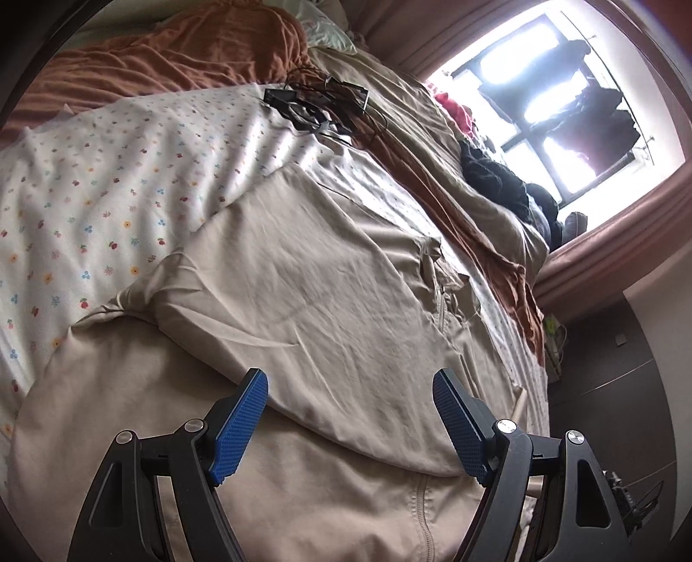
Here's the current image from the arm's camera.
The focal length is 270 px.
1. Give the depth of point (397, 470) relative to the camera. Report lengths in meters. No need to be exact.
0.22 meters.
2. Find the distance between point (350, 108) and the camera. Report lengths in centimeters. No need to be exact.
55 centimeters.
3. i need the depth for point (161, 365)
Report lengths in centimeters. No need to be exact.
13 centimeters.
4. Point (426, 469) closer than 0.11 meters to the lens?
No.
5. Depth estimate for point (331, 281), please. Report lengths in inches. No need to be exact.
11 inches.
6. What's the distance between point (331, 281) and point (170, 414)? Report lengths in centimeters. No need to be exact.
20 centimeters.
